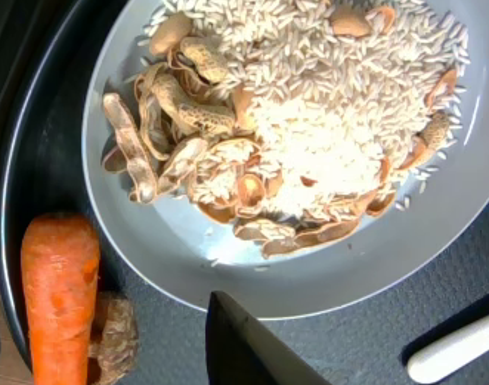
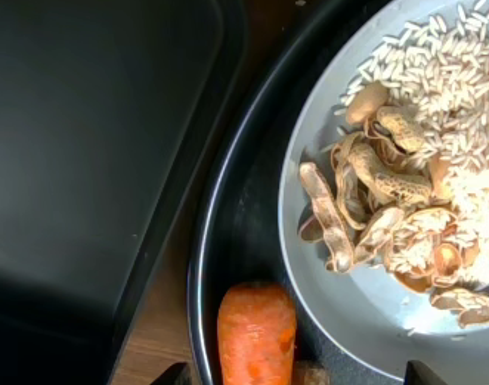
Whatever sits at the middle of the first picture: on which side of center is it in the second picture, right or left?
right
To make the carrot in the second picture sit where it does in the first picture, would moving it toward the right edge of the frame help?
no
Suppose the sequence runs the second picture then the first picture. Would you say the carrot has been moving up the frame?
yes
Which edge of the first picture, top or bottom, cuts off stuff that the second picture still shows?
top
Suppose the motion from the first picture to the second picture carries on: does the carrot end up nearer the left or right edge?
right
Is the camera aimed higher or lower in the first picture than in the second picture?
lower
